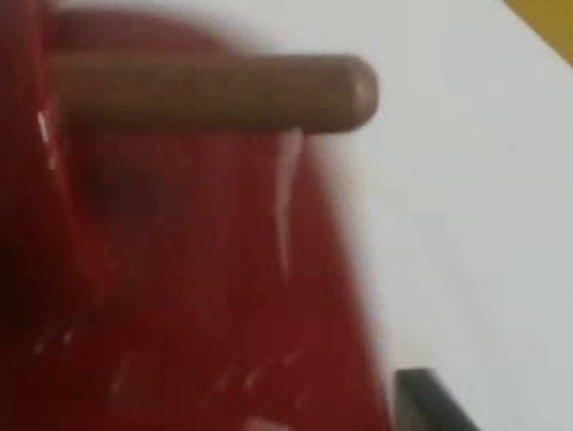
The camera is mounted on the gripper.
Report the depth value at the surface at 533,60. 48.2 cm
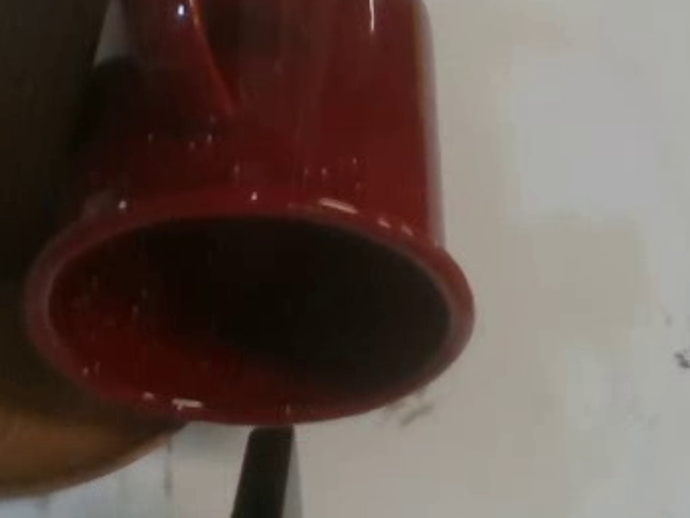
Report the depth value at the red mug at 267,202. 23.3 cm
